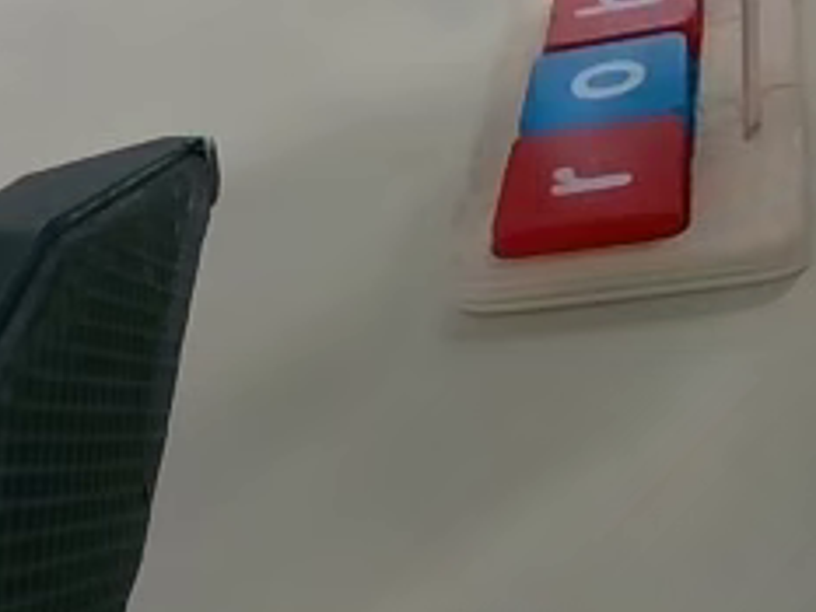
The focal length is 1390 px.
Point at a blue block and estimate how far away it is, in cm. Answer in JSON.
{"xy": [618, 82], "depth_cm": 24.7}
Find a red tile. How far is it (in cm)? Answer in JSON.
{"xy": [579, 190], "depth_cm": 22.2}
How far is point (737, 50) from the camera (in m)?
0.255
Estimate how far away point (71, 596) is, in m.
0.074
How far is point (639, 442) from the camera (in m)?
0.185
